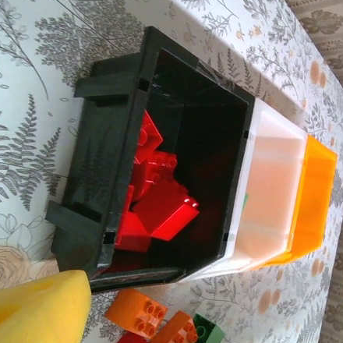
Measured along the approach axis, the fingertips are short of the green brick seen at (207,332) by 16.1 centimeters.
